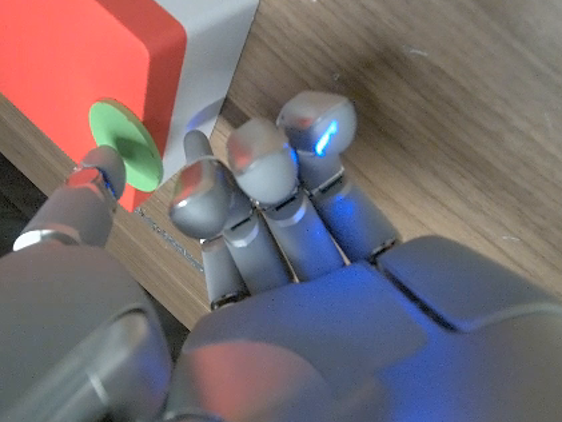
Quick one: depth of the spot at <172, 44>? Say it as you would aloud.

Eleven centimetres

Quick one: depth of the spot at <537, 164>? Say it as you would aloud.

Fourteen centimetres

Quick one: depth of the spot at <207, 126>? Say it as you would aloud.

Twenty centimetres

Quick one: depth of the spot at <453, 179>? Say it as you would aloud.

Sixteen centimetres

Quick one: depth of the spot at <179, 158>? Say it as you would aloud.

Eighteen centimetres

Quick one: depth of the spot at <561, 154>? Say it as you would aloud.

Thirteen centimetres

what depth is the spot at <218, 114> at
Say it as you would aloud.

Twenty centimetres

